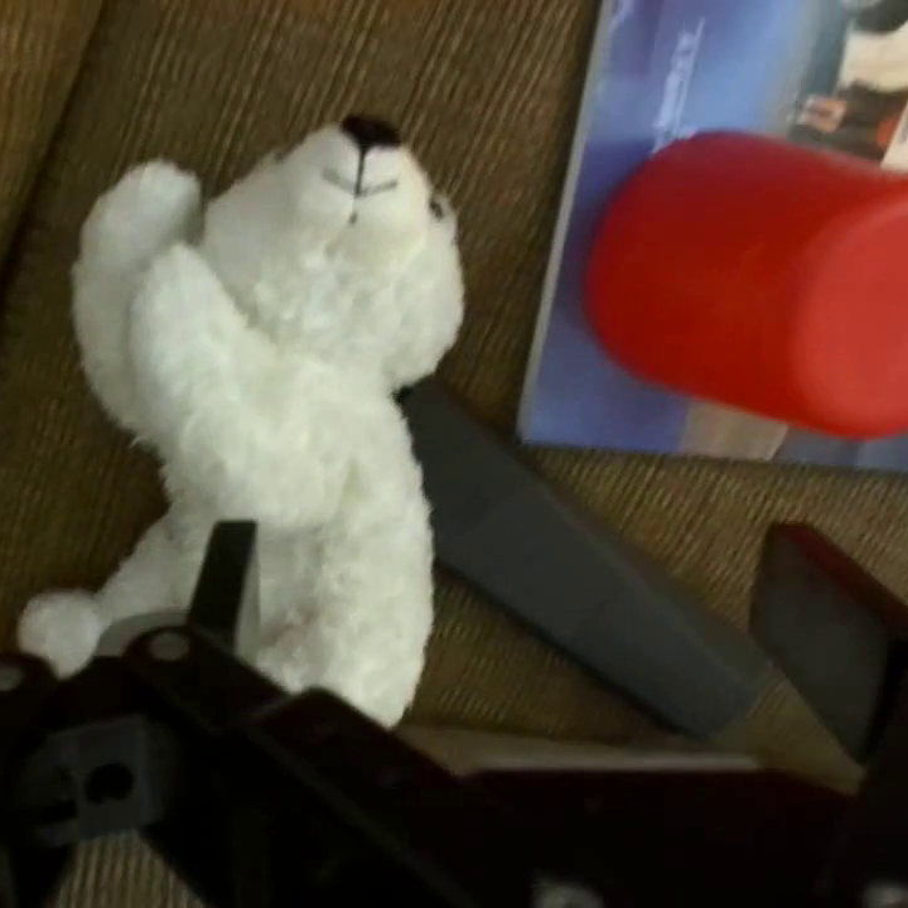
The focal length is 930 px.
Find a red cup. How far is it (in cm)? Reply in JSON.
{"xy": [788, 283], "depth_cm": 20.1}
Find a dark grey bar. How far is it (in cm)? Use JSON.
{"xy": [587, 568], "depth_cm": 29.5}
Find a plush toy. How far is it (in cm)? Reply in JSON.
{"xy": [295, 404], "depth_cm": 21.6}
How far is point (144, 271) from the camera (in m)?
0.233
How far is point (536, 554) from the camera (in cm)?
29.2
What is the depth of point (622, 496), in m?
0.309
